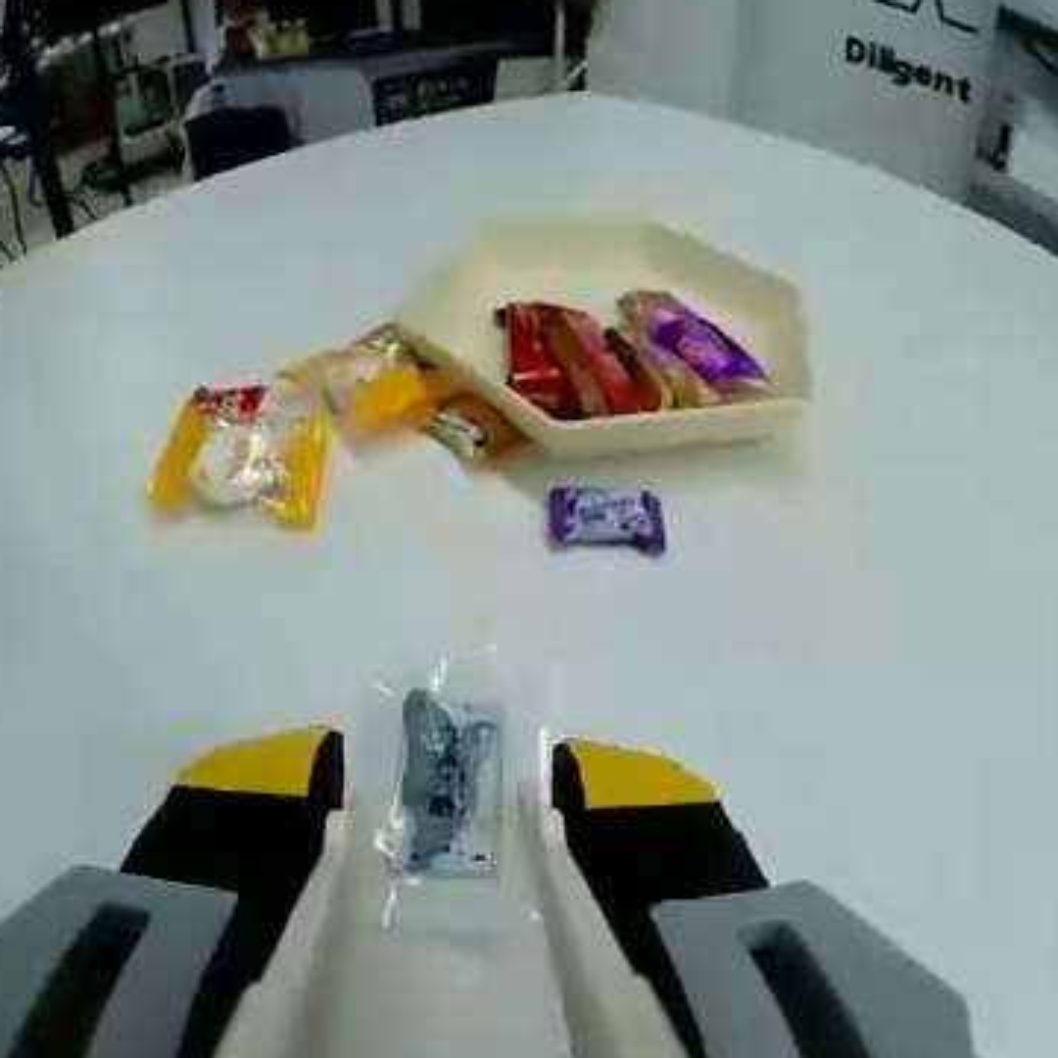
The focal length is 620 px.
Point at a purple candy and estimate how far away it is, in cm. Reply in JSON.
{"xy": [583, 515], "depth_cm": 22.2}
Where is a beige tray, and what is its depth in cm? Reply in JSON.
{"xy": [542, 260], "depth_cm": 37.1}
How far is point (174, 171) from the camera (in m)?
3.58
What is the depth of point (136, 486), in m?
0.26
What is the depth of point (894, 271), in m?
0.40
